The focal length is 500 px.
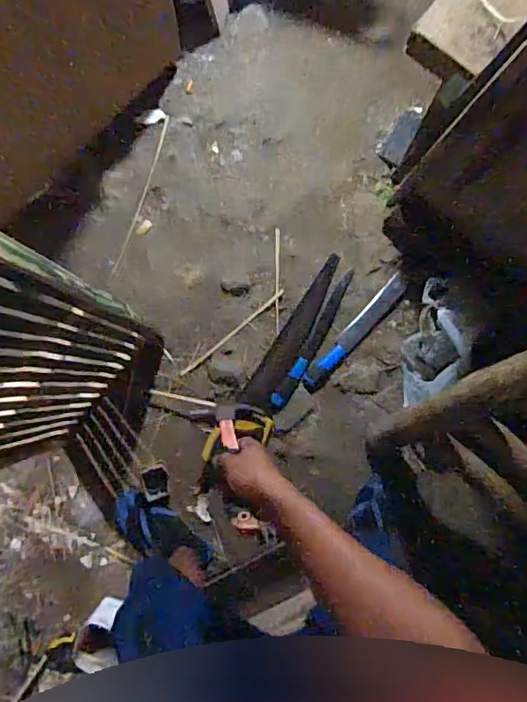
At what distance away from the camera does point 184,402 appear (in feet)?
4.182

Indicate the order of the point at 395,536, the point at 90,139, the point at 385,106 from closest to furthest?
the point at 395,536, the point at 90,139, the point at 385,106

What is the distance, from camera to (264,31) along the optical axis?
1292 millimetres

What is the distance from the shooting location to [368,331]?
128.0 cm

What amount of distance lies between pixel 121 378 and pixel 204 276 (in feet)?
1.102

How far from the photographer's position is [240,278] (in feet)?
4.253

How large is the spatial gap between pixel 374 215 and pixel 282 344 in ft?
1.358

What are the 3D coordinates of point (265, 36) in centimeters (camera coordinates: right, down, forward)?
(0.6, -81.3, 128.9)

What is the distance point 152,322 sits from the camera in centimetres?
127.4

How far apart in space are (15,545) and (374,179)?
1317 mm

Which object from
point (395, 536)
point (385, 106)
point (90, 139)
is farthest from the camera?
point (385, 106)

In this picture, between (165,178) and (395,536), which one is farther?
(165,178)

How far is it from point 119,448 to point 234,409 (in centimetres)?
30.7

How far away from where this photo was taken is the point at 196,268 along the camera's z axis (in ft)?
4.258

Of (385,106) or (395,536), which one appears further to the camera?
(385,106)

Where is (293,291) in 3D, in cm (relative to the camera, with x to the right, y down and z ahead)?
(7.6, -15.4, 128.2)

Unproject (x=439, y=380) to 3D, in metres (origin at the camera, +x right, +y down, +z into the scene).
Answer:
(0.419, 0.071, 1.189)

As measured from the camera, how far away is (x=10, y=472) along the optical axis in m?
1.244

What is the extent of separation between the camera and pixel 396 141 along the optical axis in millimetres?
1317

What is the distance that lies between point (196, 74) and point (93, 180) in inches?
15.03

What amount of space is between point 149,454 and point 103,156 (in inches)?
29.61

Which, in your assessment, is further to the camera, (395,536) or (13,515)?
(13,515)

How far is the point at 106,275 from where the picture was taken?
1.263 meters
